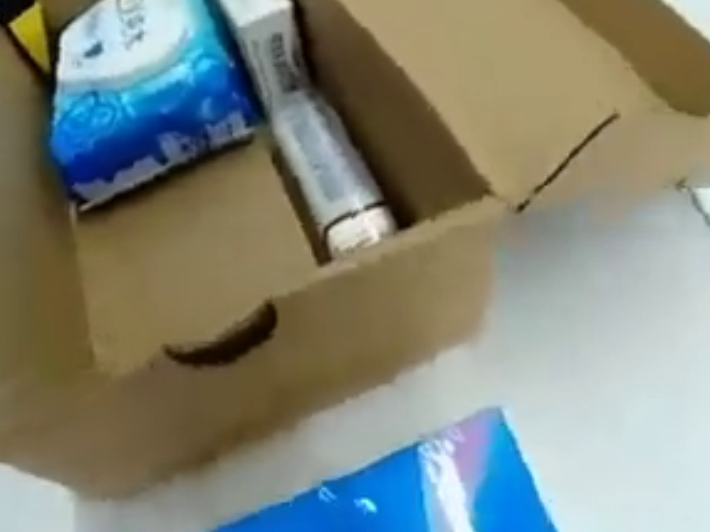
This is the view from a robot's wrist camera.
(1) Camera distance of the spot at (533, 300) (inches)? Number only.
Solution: 8.4
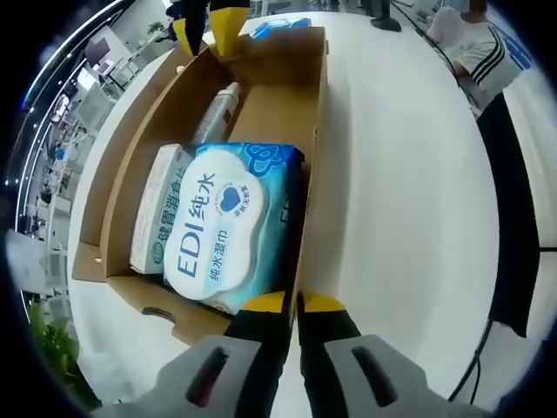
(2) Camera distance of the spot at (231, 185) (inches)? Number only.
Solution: 4.6
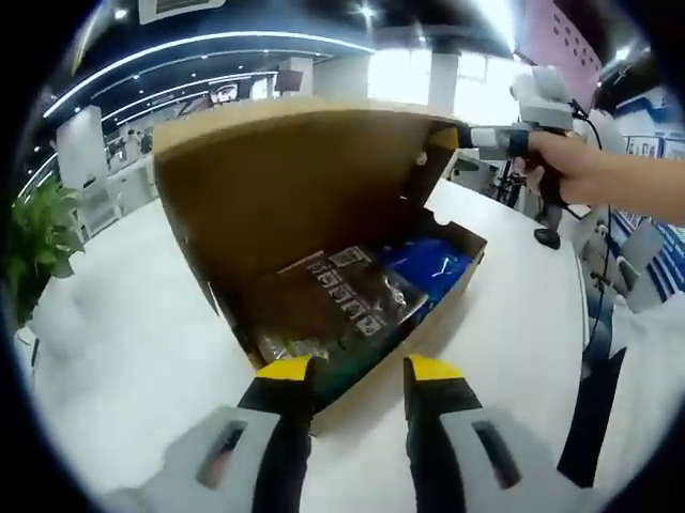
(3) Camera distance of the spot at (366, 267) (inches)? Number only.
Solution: 9.6
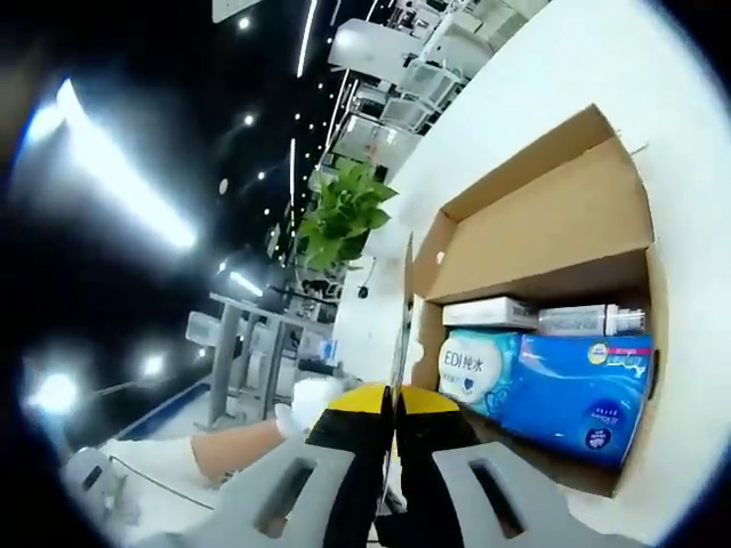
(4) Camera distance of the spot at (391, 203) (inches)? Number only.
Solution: 41.7
